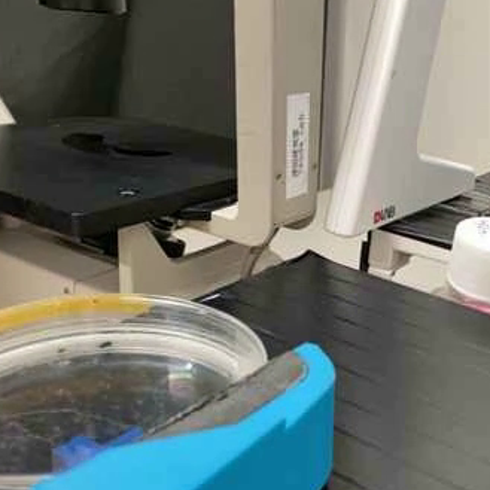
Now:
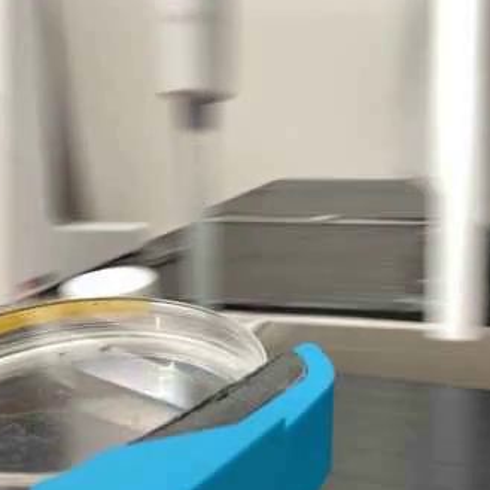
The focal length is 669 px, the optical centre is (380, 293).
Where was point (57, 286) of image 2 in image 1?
[398, 222]
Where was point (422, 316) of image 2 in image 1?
out of view
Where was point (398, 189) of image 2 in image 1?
out of view
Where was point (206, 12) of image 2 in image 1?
out of view
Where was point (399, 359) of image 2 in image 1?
out of view
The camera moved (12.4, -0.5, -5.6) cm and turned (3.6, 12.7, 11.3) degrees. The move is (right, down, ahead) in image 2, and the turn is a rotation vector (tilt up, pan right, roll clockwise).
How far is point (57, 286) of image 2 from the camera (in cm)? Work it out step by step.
Match in image 1: (398, 222)
Lens distortion: small
Without the rotation = (398, 222) rotated by (-3.6, -12.7, -11.3) degrees = (239, 276)
Parallax in x = 239 - 57 = 182 px
Pixels from centre = 239 - 380 = -141 px
Depth = (focal length · move right - pixels from centre · move ahead) / parallax = (669 · 12.4 - (-141) · (-5.6)) / 182 = (8295.6 - 789.6) / 182 = 7506 / 182 = 41.2 cm
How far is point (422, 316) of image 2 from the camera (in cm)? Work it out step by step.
Match in image 1: out of view, so can't triangulate
Estimated depth ≈ 36.2 cm
